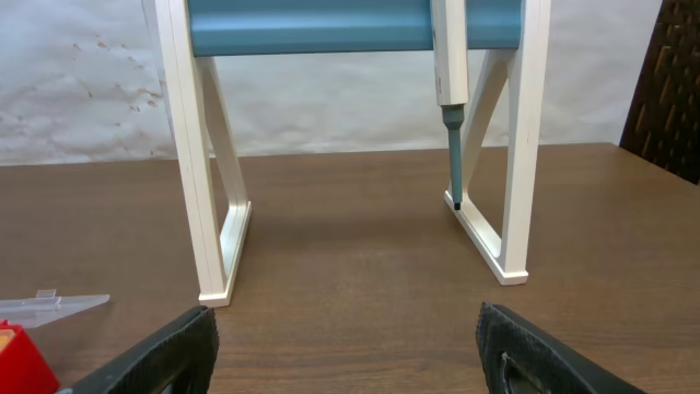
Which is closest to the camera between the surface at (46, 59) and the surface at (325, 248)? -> the surface at (325, 248)
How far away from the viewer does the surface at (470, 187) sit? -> around 52.5 centimeters
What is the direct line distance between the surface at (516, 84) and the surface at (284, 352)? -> around 29.1 centimeters
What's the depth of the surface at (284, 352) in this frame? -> around 29.2 centimeters
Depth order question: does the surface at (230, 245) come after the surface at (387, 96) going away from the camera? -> no
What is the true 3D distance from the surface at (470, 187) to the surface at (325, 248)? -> around 24.8 centimeters
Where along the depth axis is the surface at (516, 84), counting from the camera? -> around 29.4 centimeters
